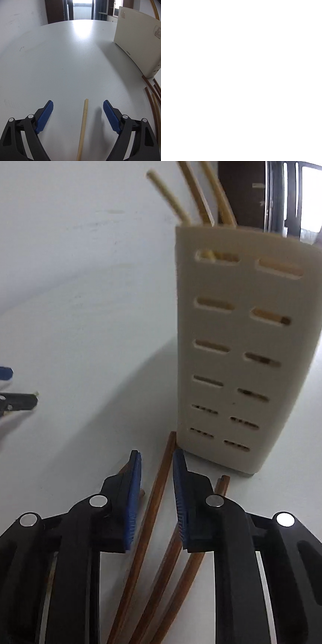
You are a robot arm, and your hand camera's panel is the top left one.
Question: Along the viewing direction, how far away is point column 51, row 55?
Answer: The distance between the lens and point column 51, row 55 is 19.8 cm.

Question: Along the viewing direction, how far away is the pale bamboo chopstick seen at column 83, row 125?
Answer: The distance between the lens and the pale bamboo chopstick seen at column 83, row 125 is 10.1 cm.

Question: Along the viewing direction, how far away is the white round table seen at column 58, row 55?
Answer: The distance between the lens and the white round table seen at column 58, row 55 is 19.6 cm.

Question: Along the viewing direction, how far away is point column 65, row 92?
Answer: The distance between the lens and point column 65, row 92 is 13.2 cm.

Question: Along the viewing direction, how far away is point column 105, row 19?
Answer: The distance between the lens and point column 105, row 19 is 188.9 cm.

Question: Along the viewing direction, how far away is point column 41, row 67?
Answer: The distance between the lens and point column 41, row 67 is 17.0 cm.

